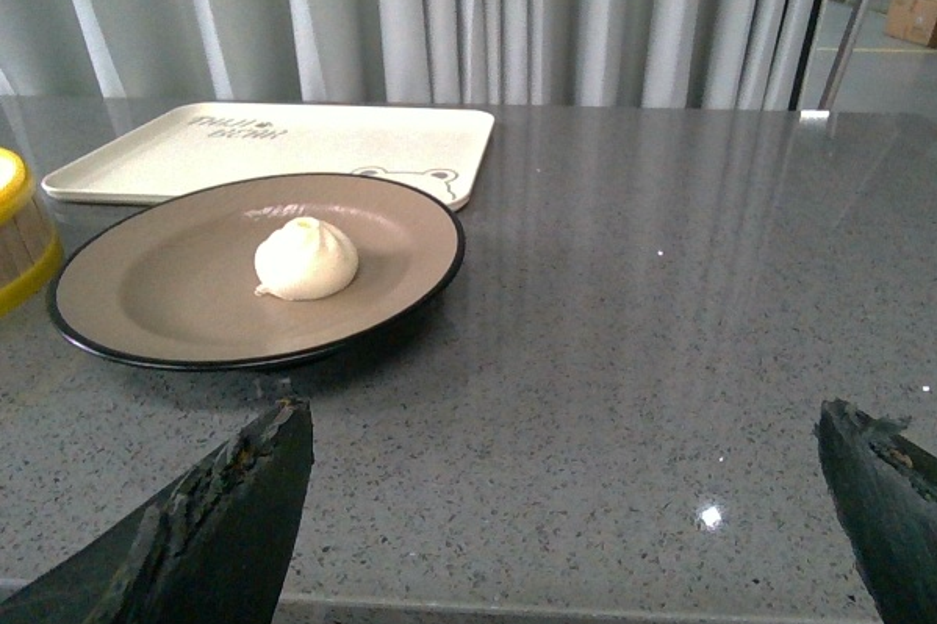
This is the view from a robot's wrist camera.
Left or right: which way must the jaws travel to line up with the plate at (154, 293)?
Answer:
left
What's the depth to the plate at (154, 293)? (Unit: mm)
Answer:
353
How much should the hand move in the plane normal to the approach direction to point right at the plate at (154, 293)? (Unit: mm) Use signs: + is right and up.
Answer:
[-207, -116]
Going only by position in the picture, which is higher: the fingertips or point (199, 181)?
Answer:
point (199, 181)
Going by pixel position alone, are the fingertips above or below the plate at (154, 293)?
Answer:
below
